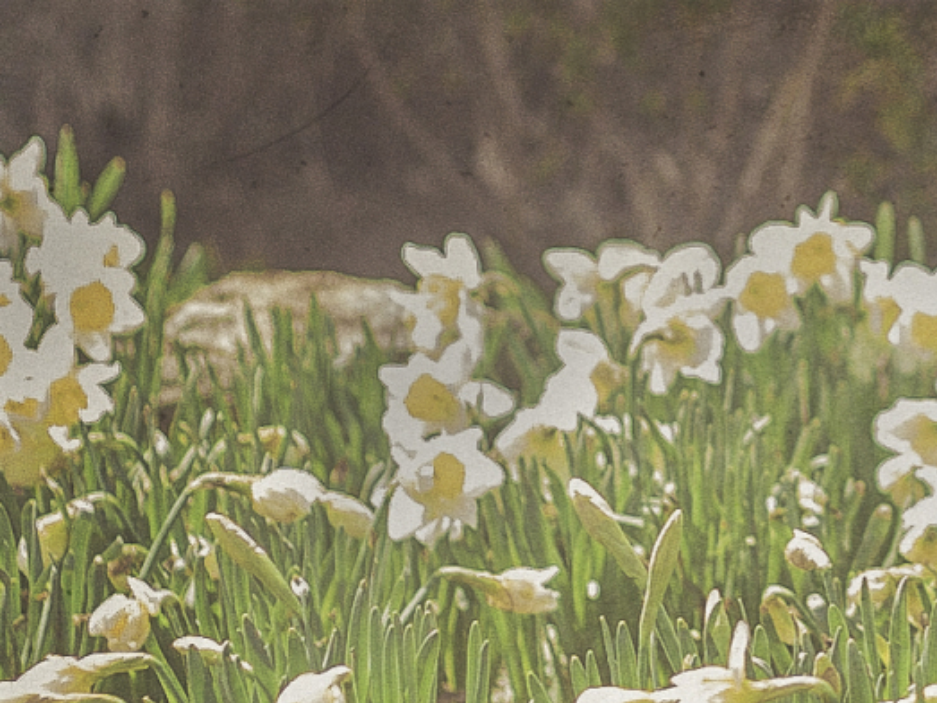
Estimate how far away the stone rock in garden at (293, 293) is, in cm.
587.4
